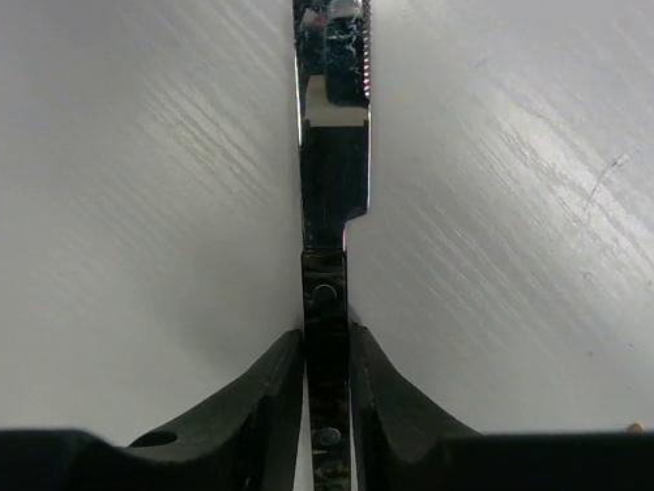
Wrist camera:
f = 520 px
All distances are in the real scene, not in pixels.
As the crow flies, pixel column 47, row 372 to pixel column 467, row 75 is 14.8 centimetres.
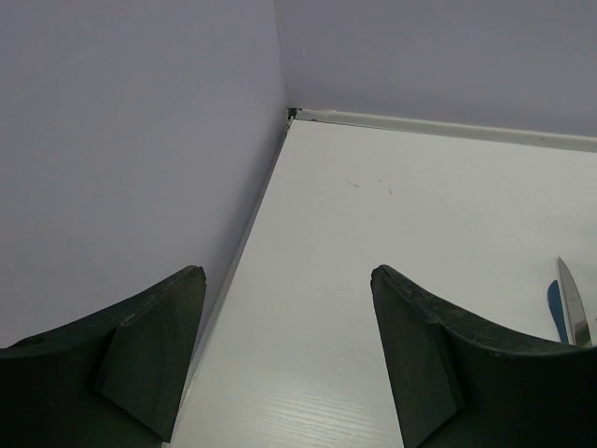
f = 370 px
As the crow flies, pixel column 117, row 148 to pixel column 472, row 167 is 48.9 centimetres.
